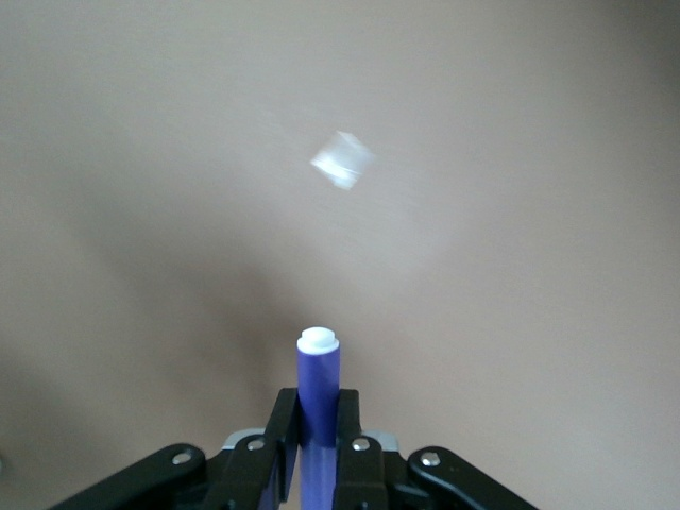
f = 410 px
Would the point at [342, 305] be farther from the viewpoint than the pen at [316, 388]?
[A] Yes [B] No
A
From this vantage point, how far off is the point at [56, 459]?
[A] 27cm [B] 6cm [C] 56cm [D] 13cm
A
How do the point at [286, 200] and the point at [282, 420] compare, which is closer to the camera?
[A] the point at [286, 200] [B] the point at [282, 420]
B
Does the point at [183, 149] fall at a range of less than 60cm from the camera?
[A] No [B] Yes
B
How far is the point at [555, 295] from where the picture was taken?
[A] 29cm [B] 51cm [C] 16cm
A
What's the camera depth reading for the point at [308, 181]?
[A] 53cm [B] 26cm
B
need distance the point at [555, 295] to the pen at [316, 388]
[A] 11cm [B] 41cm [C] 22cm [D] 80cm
C
